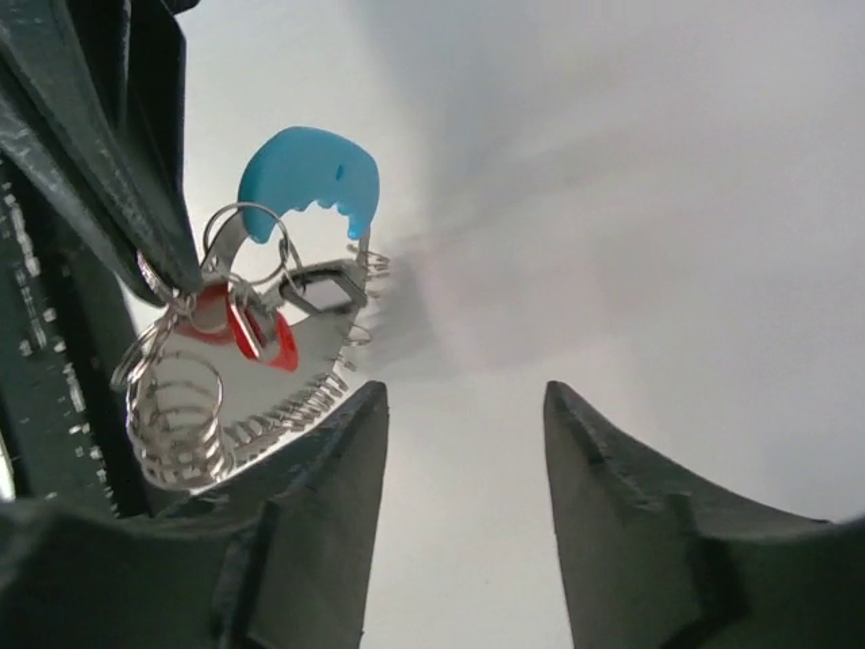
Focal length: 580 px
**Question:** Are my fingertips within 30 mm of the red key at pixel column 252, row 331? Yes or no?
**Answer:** No.

